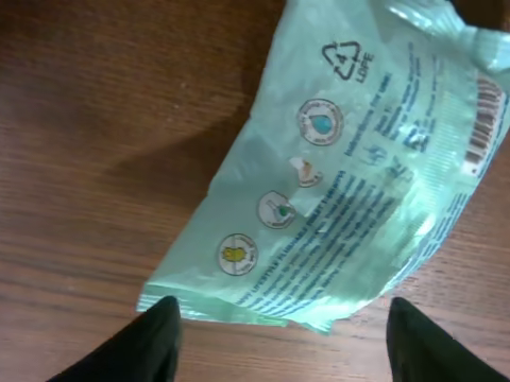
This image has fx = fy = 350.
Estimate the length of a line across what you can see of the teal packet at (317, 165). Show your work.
Actual span ~ 7.3 cm
Edges: (244, 128), (449, 231)
Span in pixels = sqrt((449 - 244)**2 + (231 - 128)**2) = 229 px
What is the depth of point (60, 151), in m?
0.122
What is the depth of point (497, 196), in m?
0.141
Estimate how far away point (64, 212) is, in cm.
13.3
